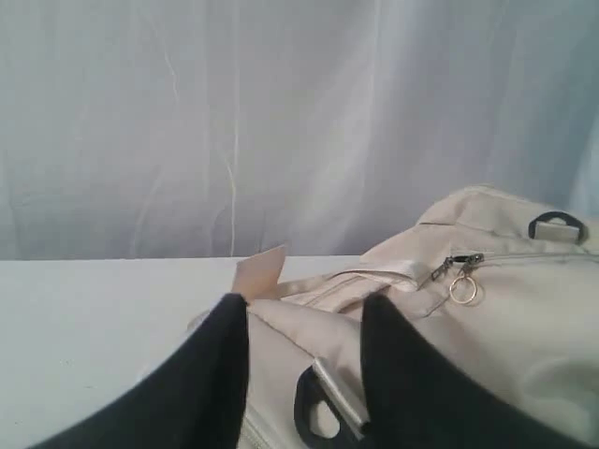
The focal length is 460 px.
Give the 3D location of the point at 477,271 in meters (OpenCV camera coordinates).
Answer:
(0.182, 0.069, 0.470)

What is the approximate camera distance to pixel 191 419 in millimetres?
66

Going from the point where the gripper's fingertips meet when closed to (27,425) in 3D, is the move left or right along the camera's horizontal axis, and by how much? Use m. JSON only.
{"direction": "left", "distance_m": 0.221}

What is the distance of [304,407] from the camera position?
0.207 metres

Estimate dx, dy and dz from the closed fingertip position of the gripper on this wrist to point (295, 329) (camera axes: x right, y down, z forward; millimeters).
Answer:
(-3, 34, 123)

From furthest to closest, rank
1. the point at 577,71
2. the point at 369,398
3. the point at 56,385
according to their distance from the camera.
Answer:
the point at 577,71, the point at 56,385, the point at 369,398

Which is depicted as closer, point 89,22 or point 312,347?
point 312,347

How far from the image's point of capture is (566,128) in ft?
2.779

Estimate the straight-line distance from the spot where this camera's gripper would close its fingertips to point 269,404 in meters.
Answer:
0.111

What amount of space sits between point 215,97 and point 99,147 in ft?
0.578

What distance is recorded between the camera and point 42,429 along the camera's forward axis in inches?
14.70

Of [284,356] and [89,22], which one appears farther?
[89,22]

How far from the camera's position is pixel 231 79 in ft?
2.124

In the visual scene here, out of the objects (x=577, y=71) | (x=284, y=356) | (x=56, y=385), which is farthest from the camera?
(x=577, y=71)

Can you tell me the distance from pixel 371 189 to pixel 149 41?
16.26 inches

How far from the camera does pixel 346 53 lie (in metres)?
0.667

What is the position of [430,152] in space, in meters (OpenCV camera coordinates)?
(0.225, -0.086, 0.782)

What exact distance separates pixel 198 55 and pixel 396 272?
1.259 feet

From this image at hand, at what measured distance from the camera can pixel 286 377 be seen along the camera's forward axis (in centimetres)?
22.1

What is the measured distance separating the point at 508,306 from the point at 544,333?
43 mm

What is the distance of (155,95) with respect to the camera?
63.4 centimetres

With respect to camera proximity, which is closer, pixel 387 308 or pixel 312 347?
pixel 387 308

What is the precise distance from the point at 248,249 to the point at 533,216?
18.22 inches

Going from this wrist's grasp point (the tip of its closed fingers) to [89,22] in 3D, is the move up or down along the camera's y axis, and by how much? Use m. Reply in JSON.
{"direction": "up", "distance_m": 0.256}

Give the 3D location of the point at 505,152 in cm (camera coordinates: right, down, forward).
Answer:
(37.1, -9.3, 83.0)

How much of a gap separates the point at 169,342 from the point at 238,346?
434 millimetres

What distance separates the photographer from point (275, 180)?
2.428 feet
